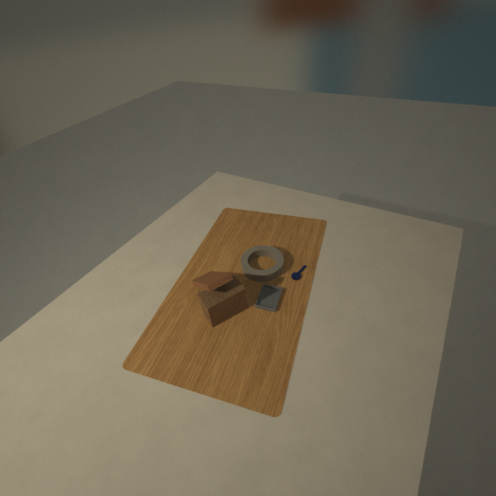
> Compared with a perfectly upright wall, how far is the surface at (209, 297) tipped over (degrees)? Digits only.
90
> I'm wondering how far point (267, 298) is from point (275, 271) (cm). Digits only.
8
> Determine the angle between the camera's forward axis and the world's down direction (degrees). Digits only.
48
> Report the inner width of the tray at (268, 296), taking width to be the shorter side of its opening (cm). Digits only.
4
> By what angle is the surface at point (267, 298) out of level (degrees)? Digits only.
0
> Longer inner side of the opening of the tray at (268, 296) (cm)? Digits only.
6
